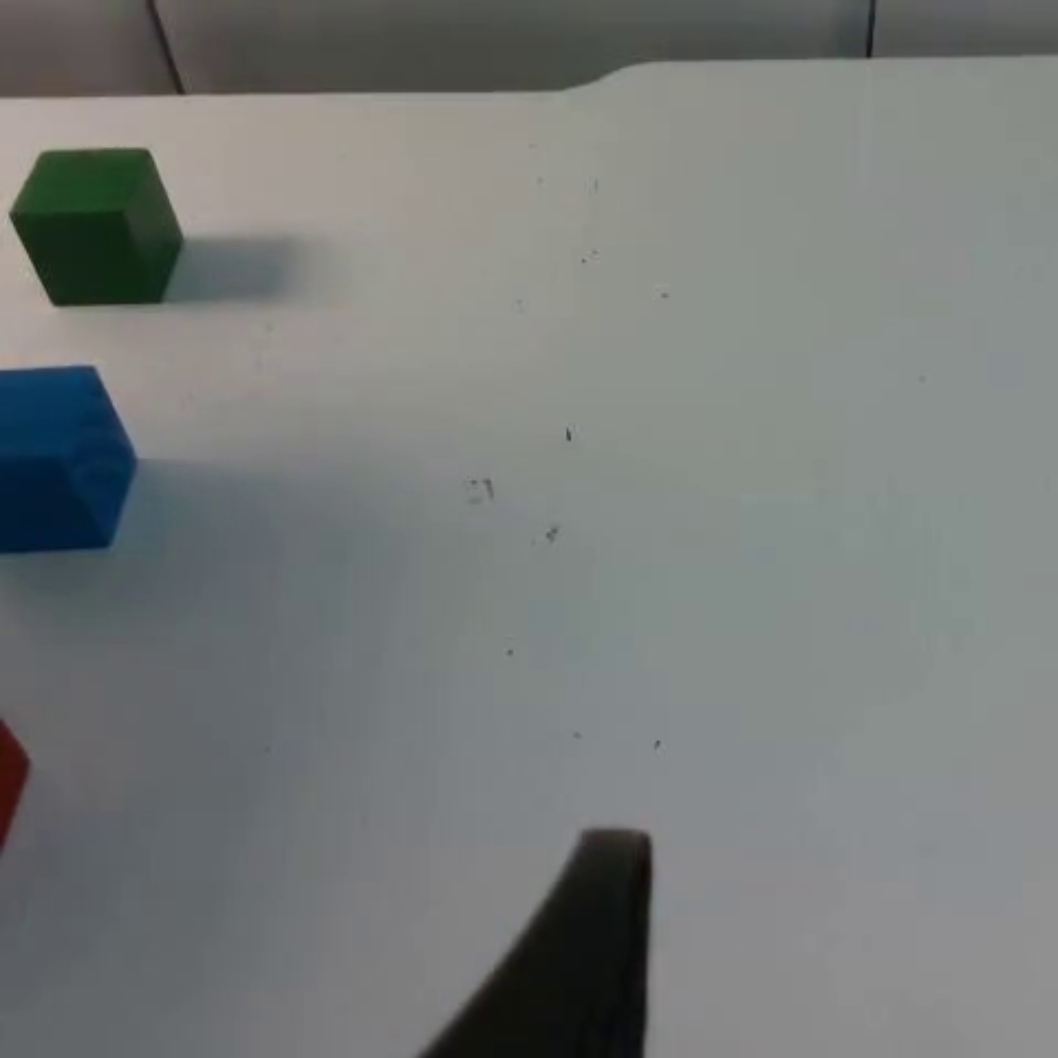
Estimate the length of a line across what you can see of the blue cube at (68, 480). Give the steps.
Physical size ≈ 6.7 cm
Endpoints: (68, 369), (68, 547)
Size in the image = 547 - 369 = 178 px
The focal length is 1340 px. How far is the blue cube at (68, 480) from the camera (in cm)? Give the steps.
Distance from the camera = focal length × physical size / size in the image = 1340 × 6.7 / 178 = 50.4 cm
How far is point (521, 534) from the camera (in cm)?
52.0
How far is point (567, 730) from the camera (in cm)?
46.1
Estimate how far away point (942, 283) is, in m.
0.614
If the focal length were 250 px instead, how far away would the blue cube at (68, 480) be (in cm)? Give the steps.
Distance from the camera = focal length × physical size / size in the image = 250 × 6.7 / 178 = 9.4 cm
